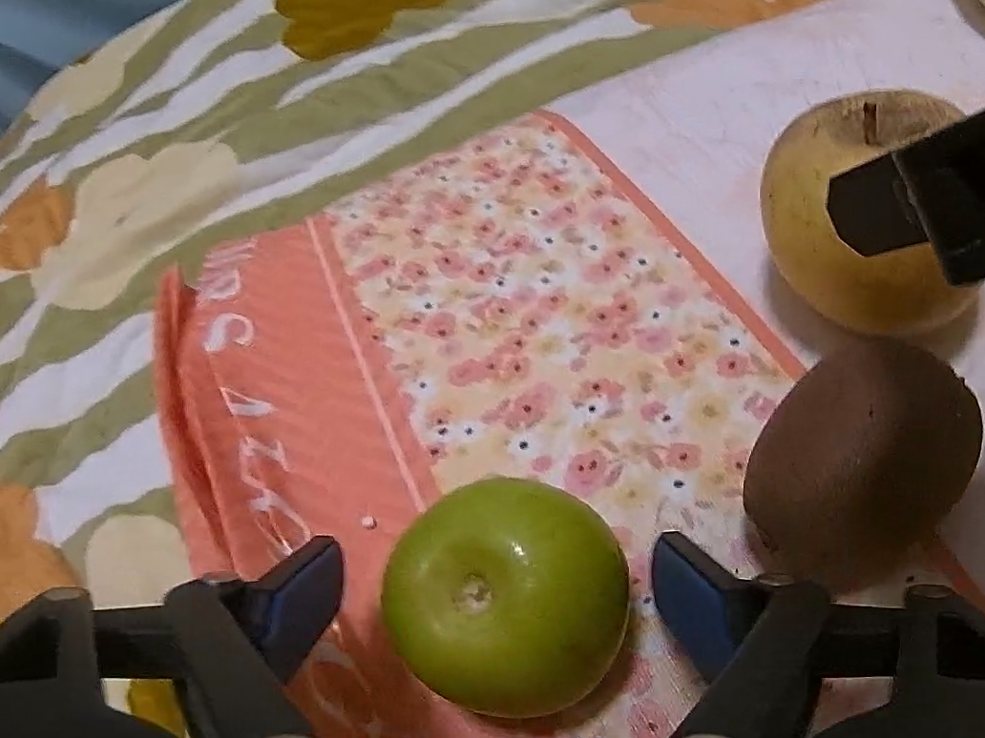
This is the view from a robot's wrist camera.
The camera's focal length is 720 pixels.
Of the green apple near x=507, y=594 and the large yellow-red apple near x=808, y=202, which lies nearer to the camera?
the green apple
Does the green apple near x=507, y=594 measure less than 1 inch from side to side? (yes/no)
no
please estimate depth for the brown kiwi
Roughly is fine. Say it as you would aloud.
six inches
